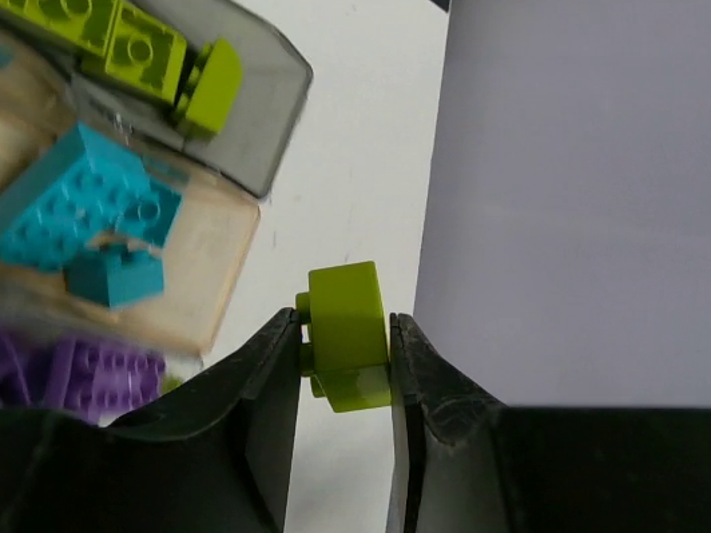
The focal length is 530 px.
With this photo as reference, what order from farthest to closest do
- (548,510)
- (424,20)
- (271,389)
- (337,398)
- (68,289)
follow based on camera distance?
(424,20) > (68,289) > (337,398) > (271,389) > (548,510)

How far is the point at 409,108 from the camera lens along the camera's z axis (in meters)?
0.531

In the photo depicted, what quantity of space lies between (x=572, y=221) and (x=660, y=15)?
0.223 metres

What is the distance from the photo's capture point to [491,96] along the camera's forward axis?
0.615 meters

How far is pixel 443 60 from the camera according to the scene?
0.580m

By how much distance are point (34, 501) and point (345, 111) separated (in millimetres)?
427

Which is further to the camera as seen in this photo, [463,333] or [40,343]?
[463,333]

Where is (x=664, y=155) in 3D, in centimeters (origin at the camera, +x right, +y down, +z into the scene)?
(32.1, -11.5, 53.2)

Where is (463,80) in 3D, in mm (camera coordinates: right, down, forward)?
(130, -224, 628)

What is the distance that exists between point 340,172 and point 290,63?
6.71 inches

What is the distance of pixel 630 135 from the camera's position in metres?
0.547

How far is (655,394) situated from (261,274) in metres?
0.461

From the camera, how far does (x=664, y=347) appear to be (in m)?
0.557

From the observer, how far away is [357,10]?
0.421 metres

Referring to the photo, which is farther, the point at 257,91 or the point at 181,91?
the point at 257,91

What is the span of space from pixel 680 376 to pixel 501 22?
0.442m

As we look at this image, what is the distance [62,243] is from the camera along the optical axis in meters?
0.219

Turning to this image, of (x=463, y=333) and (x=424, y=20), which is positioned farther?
(x=463, y=333)

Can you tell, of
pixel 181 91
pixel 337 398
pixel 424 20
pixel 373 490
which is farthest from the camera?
pixel 373 490

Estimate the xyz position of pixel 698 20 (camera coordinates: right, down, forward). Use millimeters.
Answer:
(336, -241, 501)

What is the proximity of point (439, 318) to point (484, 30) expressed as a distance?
35.7 cm

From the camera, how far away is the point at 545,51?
0.578 metres

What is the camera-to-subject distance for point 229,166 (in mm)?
284
